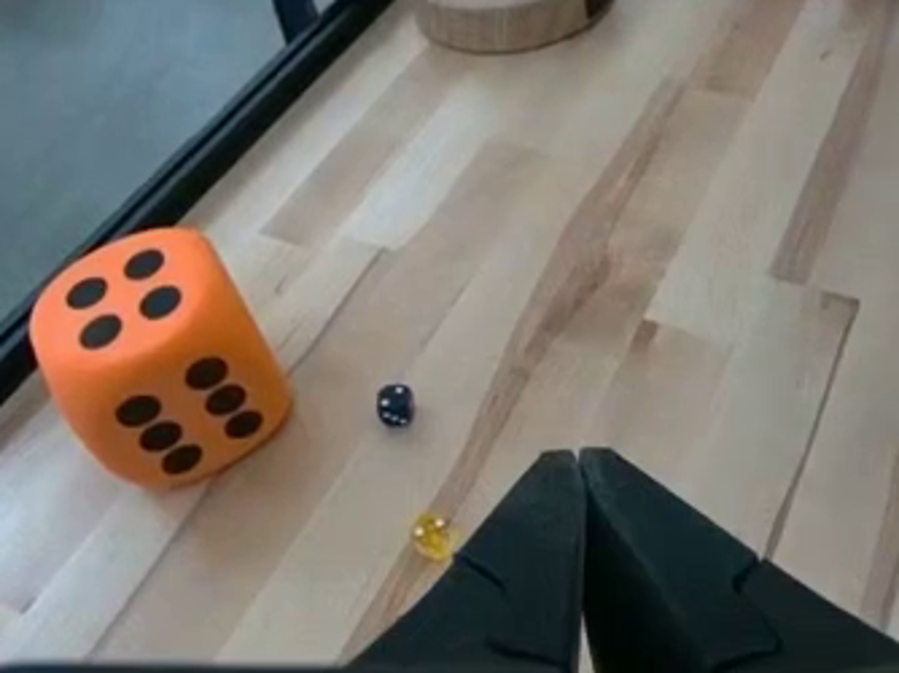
Quick check: width of the orange-red die?
(a) 3.1 inches (b) 6.2 inches
a

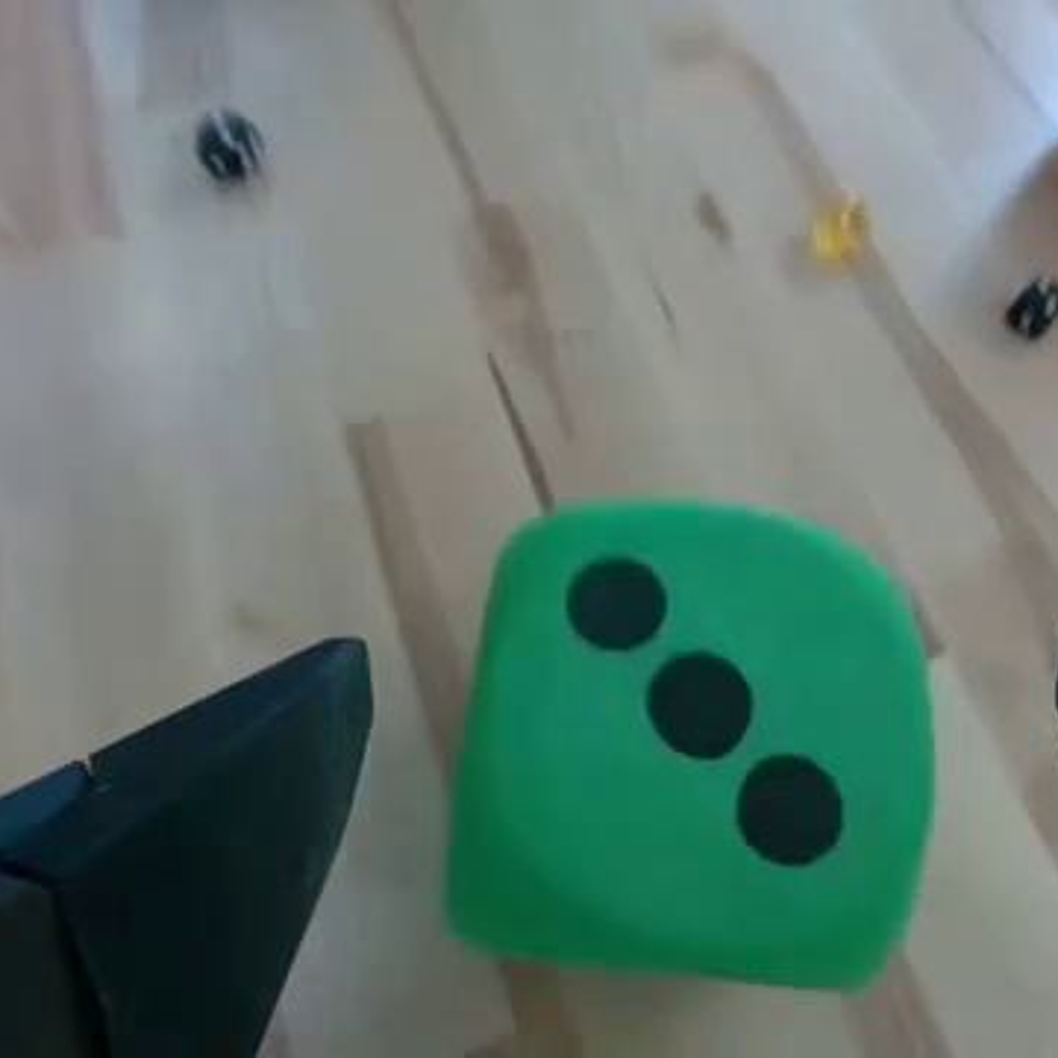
Quick check: width of the die?
(a) 8.3 inches (b) 1.8 inches (c) 3.0 inches (d) 5.0 inches
c

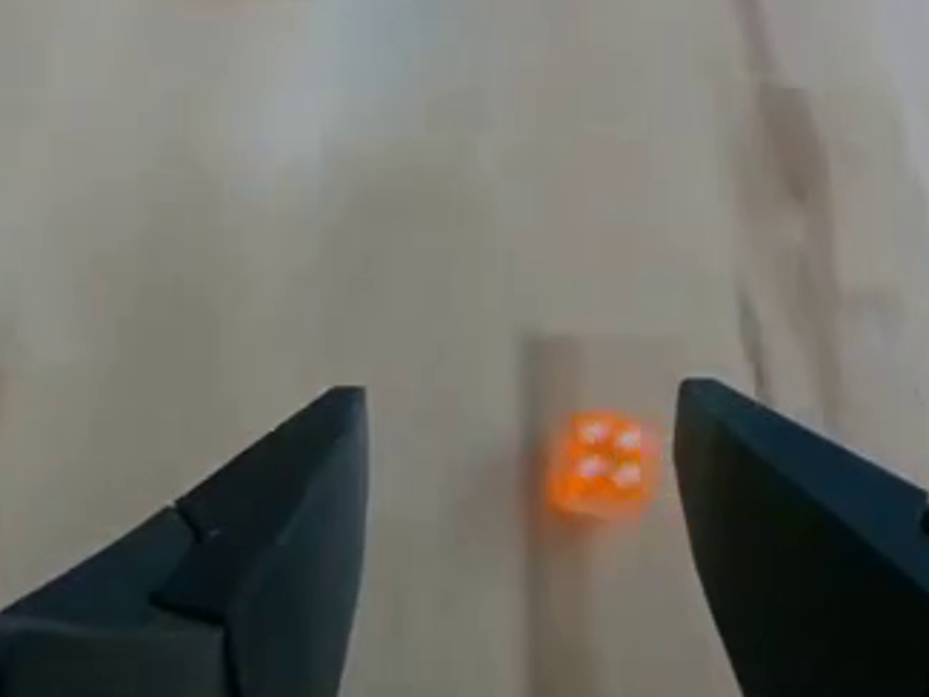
Quick check: width of the tiny orange die?
(a) 1.5 inches (b) 0.7 inches
b

